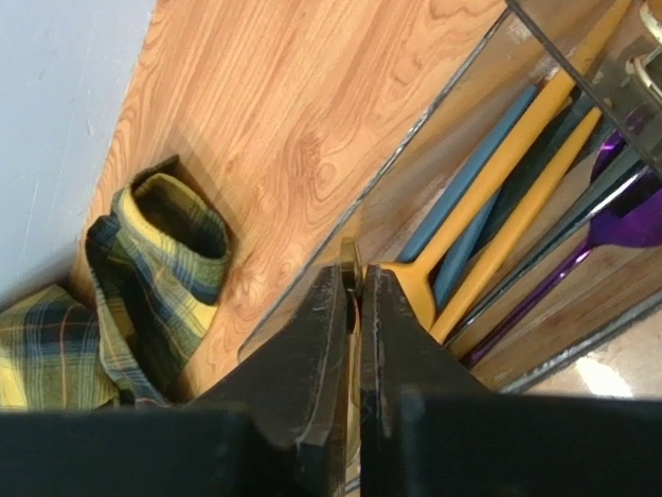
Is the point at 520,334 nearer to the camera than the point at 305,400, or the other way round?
Going with the point at 305,400.
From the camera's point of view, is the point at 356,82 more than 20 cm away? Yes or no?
Yes.
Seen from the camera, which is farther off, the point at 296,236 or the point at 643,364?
The point at 296,236 is the more distant one.
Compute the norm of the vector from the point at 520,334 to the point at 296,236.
About 14 cm, straight-line.
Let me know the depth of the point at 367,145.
31 cm from the camera.
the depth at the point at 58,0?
Roughly 35 cm from the viewpoint.
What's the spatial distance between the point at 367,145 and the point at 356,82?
Just about 3 cm.
